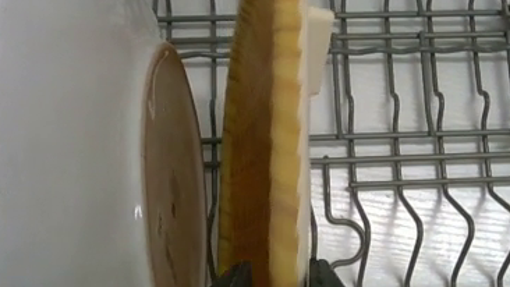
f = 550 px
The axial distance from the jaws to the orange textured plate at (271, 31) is 2 inches.
